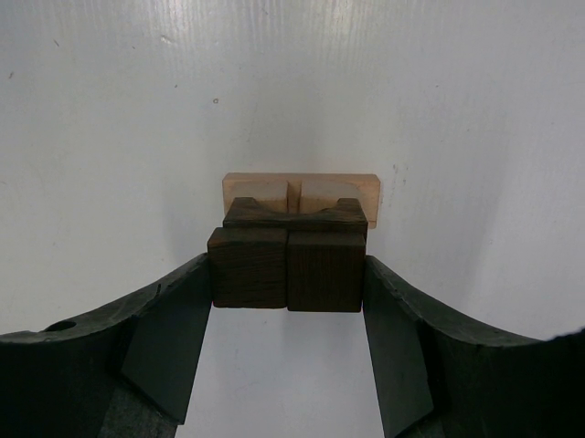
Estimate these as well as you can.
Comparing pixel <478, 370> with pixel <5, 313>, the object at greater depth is pixel <5, 313>.
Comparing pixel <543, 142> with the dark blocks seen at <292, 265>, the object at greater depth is pixel <543, 142>.
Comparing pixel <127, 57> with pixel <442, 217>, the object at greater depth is pixel <442, 217>.
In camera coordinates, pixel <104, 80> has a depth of 19.6cm.
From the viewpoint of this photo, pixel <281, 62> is 19.1cm away.
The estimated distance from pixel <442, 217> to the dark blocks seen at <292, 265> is 12.7cm.
